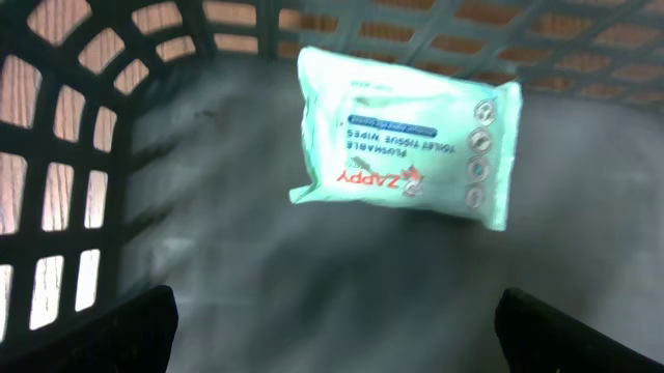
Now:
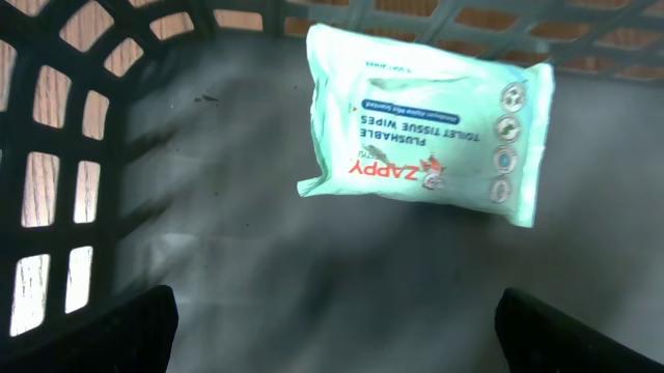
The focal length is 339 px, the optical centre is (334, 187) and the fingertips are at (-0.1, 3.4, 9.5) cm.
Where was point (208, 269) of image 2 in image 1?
[206, 271]
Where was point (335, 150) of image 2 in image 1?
[324, 161]
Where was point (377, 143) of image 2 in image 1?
[362, 154]
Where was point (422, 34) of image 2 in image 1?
[403, 57]
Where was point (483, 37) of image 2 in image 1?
[457, 60]
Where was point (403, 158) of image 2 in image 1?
[385, 167]
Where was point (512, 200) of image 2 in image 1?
[485, 206]
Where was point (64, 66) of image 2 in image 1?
[80, 86]
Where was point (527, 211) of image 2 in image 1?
[500, 216]
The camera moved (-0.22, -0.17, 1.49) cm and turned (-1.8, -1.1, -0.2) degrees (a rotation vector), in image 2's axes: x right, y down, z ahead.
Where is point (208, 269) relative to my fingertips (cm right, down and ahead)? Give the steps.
In image 1: (206, 271)
Lens distortion: small
Corrected for the turn = (206, 271) rotated by (1.8, 1.1, 0.2) degrees = (214, 259)
Parallax in y = 259 - 269 = -10 px
Pixels from centre = 259 - 187 = 72 px
Depth = (focal length × move down - pixels from centre × move ahead) / parallax = (339 × (-0.17) - 72 × 1.49) / (-10) = (-57.63 - 107.28) / (-10) = -164.91 / (-10) = 16.5 cm
Right of the camera = (x - centre x) × depth / focal length = (208 - 334) × 16.5 / 339 = -6.1 cm
Down from the camera = (y - centre y) × depth / focal length = (269 - 187) × 16.5 / 339 = 4.0 cm
Offset = (right, down, depth) - fingertips = (-6.1, 4.0, 16.5) - (-0.1, 3.4, 9.5) = (-6.0, 0.6, 7.0) cm
Between the fingers? no
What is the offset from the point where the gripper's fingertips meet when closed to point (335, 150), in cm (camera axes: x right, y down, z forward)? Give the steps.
In image 1: (324, 161)
Lens distortion: small
Corrected for the turn = (324, 161) rotated by (1.8, 1.1, 0.2) degrees = (331, 150)
Parallax in x = 331 - 335 = -4 px, too small to triangulate
Estimated depth ≈ 15.0 cm
Right of the camera = (x - centre x) × depth / focal length = (335 - 334) × 15.0 / 339 = 0.0 cm
Down from the camera = (y - centre y) × depth / focal length = (150 - 187) × 15.0 / 339 = -1.6 cm
Offset = (right, down, depth) - fingertips = (0.0, -1.6, 15.0) - (-0.1, 3.4, 9.5) = (0.1, -5.0, 5.5) cm
Between the fingers? no
